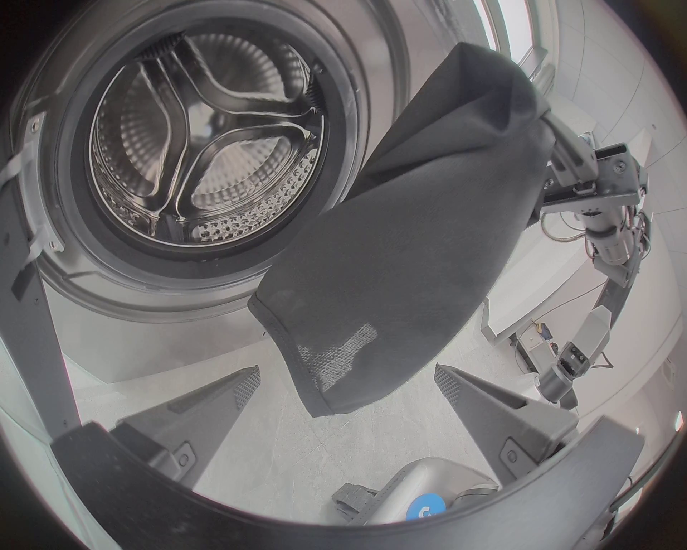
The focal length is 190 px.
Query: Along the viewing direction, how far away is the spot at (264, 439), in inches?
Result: 13.3
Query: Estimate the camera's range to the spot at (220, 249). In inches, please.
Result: 10.8
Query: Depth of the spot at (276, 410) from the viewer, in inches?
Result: 16.0
